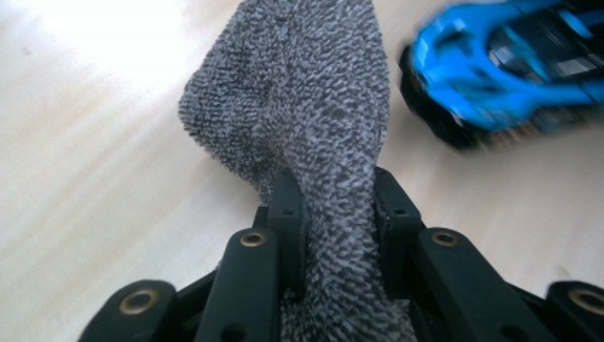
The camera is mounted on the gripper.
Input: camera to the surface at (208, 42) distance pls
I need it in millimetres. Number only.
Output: 203
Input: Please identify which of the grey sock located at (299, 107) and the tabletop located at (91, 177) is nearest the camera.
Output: grey sock
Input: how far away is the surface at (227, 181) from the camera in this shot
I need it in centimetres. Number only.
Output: 16.2
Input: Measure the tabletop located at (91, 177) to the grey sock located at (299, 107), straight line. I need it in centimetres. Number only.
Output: 13.2
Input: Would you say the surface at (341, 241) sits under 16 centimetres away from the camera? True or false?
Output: True
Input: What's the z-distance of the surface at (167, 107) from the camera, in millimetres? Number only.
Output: 180
